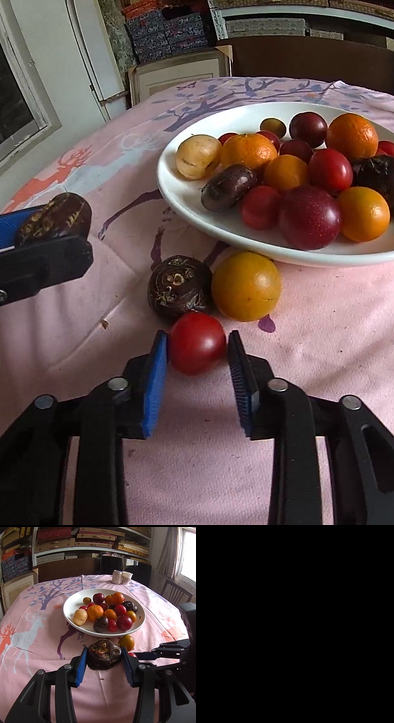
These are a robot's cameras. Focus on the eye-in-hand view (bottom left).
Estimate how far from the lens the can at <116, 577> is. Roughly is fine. Maybe 54 centimeters.
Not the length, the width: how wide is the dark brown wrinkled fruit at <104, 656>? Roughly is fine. I'd estimate 4 centimeters.
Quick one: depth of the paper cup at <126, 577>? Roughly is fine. Somewhere near 54 centimeters.
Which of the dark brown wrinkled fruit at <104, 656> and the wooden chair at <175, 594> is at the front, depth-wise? Should be the dark brown wrinkled fruit.
